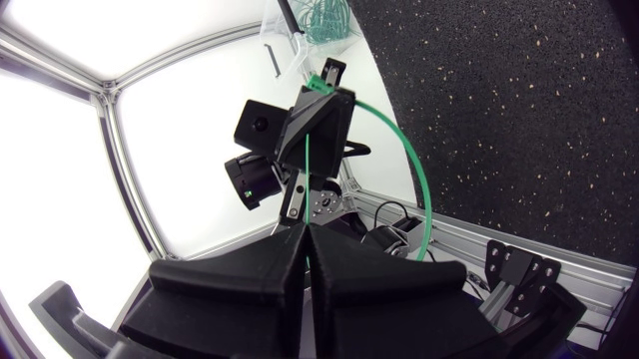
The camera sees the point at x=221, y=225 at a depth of 743 millimetres.
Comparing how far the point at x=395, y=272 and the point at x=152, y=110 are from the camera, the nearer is the point at x=395, y=272.
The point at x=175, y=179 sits 686 millimetres from the camera.
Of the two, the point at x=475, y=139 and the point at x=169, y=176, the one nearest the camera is the point at x=475, y=139.
